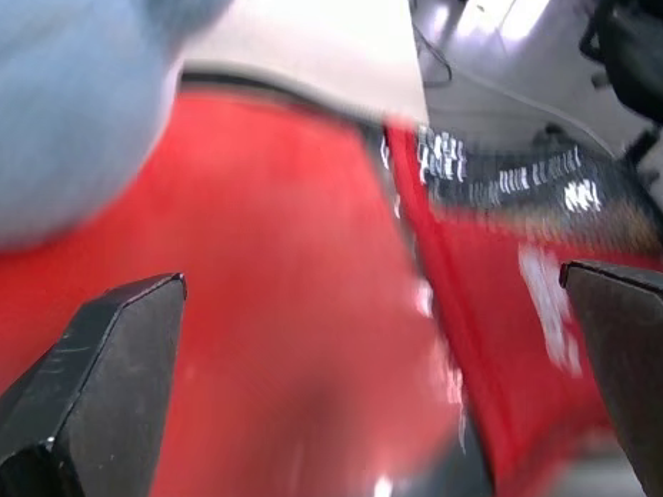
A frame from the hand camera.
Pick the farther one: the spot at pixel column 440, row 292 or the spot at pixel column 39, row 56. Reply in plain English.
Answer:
For the spot at pixel column 440, row 292 versus the spot at pixel column 39, row 56, the deeper object is the spot at pixel column 440, row 292.
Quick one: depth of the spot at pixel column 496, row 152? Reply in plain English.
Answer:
The depth of the spot at pixel column 496, row 152 is 215 mm.
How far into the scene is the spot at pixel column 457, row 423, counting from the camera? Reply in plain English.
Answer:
The estimated depth of the spot at pixel column 457, row 423 from the camera is 153 mm.
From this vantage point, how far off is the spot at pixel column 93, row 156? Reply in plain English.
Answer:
The depth of the spot at pixel column 93, row 156 is 117 mm.
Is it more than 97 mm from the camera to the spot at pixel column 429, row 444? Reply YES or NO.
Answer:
YES
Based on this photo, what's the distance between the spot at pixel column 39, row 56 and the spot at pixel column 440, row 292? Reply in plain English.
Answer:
The distance separating the spot at pixel column 39, row 56 and the spot at pixel column 440, row 292 is roughly 126 mm.
